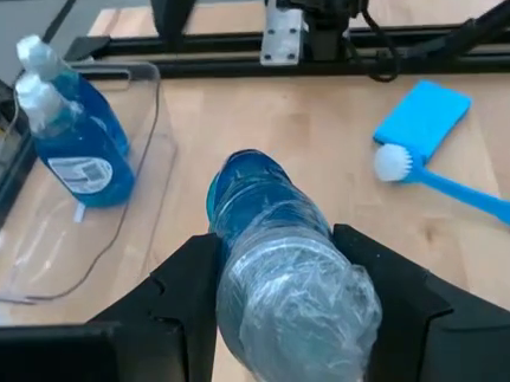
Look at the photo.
Input: Exceeds 4.4 centimetres in width: the bottle seen at <76, 150>? Reply YES or NO.
Output: YES
Input: Range to the bottle seen at <76, 150> (centimetres)?
Output: 36.1
